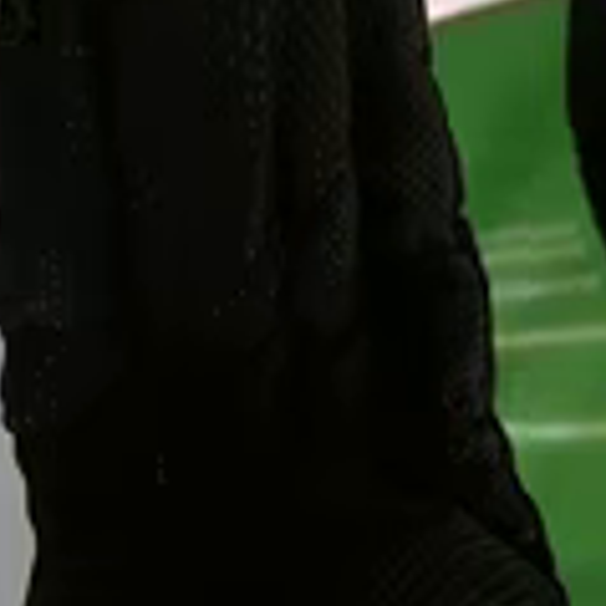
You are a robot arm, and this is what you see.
the spot at 547,94 distance from lens ... 1.21m.
the spot at 527,89 depth estimate ... 1.22m.
the spot at 557,297 z-depth ... 1.25m.
